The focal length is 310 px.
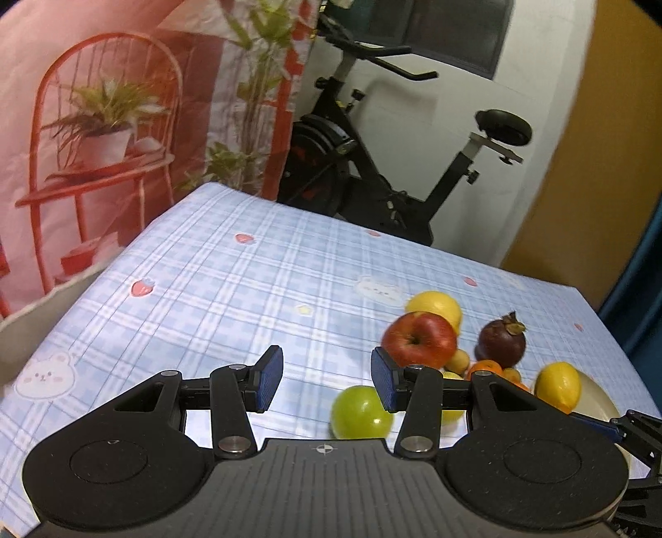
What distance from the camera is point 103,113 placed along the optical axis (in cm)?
46.1

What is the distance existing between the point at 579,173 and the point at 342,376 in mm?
666

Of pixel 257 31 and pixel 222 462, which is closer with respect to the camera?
pixel 222 462

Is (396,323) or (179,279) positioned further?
(179,279)

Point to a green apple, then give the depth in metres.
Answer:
(360,411), 0.175 metres

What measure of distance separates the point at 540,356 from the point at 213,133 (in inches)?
35.43

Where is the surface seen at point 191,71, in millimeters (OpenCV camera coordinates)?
(-330, -507, 585)

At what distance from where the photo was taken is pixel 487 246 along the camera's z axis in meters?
1.179

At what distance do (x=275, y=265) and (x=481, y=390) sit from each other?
292 mm

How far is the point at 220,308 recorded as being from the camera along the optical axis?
10.72 inches

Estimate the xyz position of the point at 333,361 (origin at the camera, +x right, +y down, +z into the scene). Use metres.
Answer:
(0.006, 0.070, 0.256)

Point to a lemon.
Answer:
(434, 306)

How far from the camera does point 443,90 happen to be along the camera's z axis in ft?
3.289

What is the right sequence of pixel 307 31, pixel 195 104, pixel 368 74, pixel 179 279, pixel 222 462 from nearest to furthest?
pixel 222 462 < pixel 179 279 < pixel 195 104 < pixel 307 31 < pixel 368 74

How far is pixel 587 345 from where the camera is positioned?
37.4cm

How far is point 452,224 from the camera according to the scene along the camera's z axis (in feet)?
3.980

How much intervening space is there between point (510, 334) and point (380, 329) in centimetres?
13.5

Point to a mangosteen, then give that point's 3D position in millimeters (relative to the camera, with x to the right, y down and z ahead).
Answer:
[500,341], at (174, 63, 269)

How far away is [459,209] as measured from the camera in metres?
1.176

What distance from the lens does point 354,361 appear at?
262mm

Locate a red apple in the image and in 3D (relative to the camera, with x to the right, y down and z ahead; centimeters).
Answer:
(420, 339), at (7.3, 4.7, 23.0)
